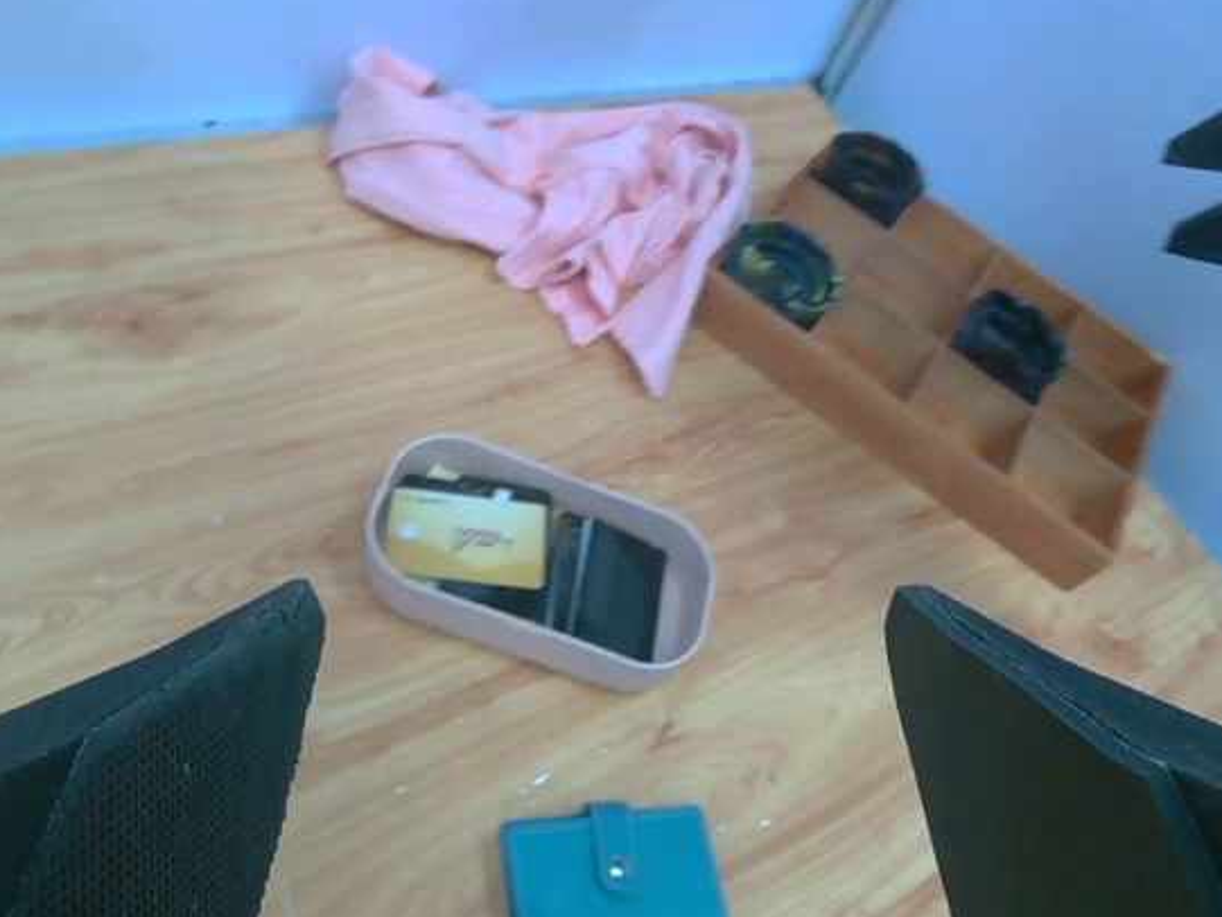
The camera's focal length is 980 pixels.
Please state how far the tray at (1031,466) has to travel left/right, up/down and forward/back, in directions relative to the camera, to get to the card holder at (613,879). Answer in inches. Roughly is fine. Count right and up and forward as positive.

(-12, -8, -10)

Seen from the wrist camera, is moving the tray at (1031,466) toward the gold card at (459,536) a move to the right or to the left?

left

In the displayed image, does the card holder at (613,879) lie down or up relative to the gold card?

down

